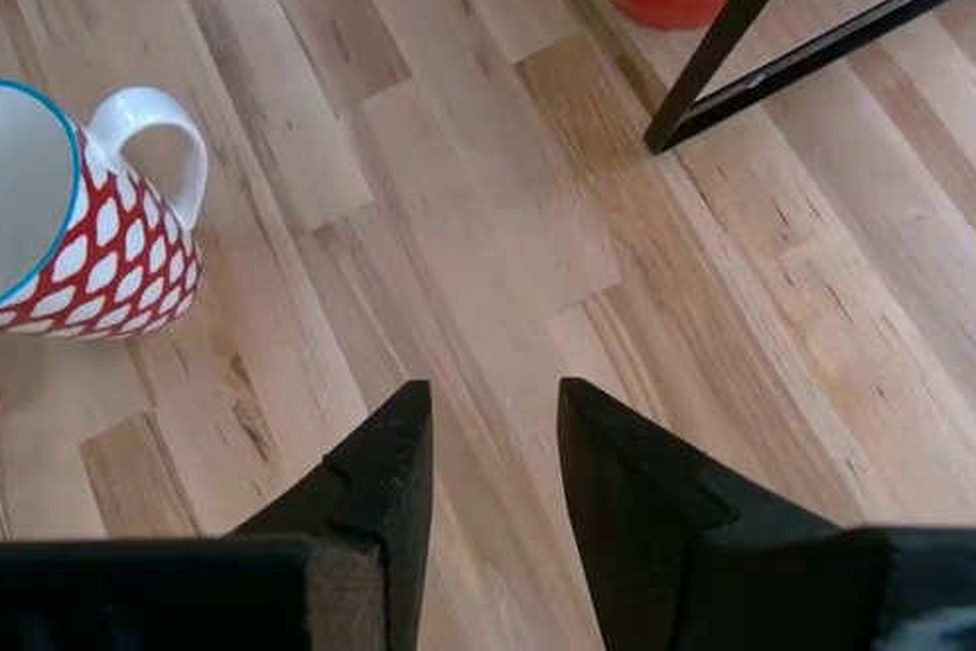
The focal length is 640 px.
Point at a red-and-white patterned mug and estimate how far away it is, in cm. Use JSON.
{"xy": [14, 233], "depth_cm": 24.8}
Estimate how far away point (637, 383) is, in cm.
27.3
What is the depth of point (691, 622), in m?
0.061
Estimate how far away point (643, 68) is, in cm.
30.2
